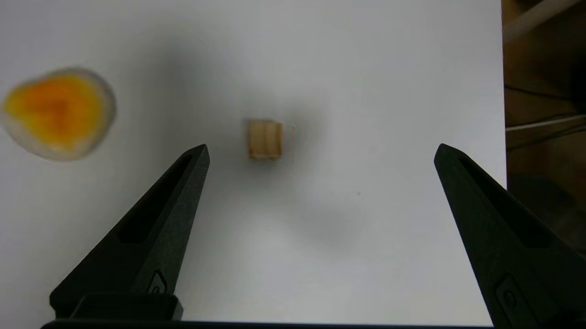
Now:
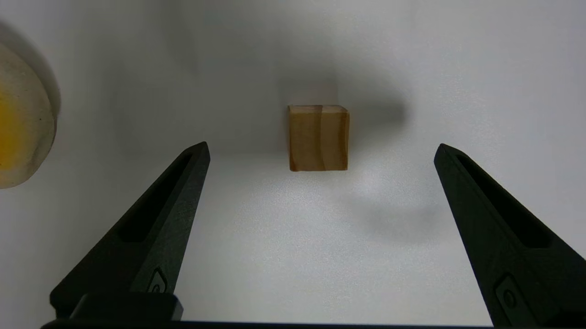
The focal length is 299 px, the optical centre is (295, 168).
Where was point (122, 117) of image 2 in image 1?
[149, 132]
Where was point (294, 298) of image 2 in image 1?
[248, 272]
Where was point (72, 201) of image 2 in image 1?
[100, 184]
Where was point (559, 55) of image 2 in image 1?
[398, 115]
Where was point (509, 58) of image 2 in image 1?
[372, 114]
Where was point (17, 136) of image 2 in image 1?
[96, 125]
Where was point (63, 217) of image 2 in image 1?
[91, 195]
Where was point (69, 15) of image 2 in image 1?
[134, 78]
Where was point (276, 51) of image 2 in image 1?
[243, 102]
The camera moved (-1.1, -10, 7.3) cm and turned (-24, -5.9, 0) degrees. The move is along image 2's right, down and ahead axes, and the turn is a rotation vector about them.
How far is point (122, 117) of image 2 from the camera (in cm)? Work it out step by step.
Match in image 1: (149, 132)
Lens distortion: small
With the camera's turn undone = (149, 132) rotated by (24, 5.9, 0) degrees = (167, -5)
Parallax in y = -5 - 117 = -122 px
Pixels from centre = -5 - 168 = -173 px
Depth = (focal length * move down - pixels from centre * move ahead) / parallax = (299 * (-10) - (-173) * 7.3) / (-122) = (-2990 - (-1262.9)) / (-122) = -1727.1 / (-122) = 14.2 cm
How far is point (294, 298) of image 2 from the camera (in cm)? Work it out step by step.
Match in image 1: (248, 272)
Lens distortion: small
With the camera's turn undone = (248, 272) rotated by (24, 5.9, 0) degrees = (281, 142)
Parallax in y = 142 - 298 = -156 px
Pixels from centre = 142 - 168 = -26 px
Depth = (focal length * move down - pixels from centre * move ahead) / parallax = (299 * (-10) - (-26) * 7.3) / (-156) = (-2990 - (-189.8)) / (-156) = -2800.2 / (-156) = 17.9 cm
